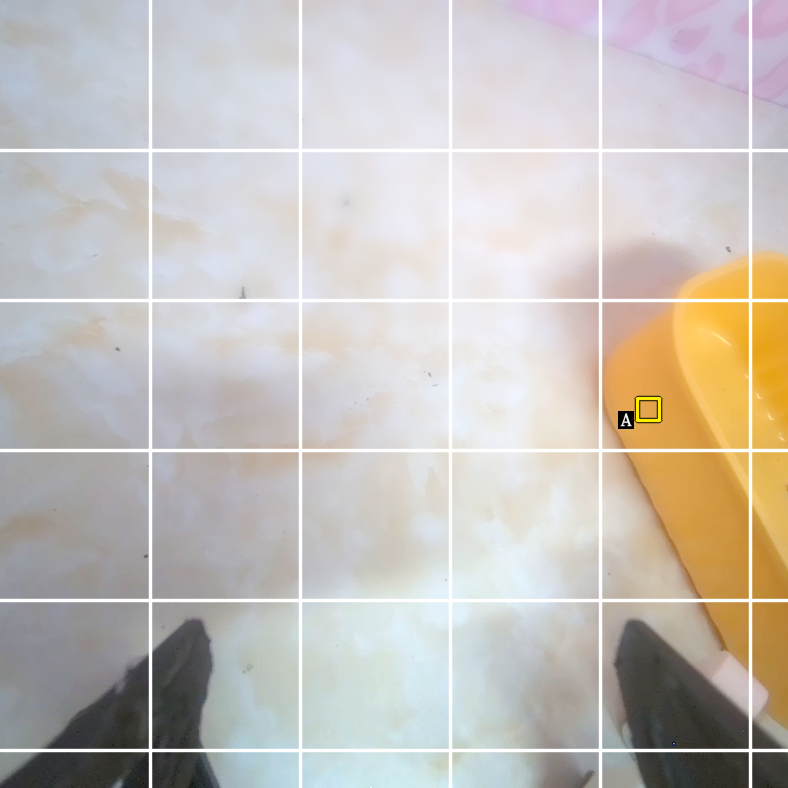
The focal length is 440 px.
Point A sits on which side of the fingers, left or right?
Right.
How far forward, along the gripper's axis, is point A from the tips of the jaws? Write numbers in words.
Fourteen centimetres.
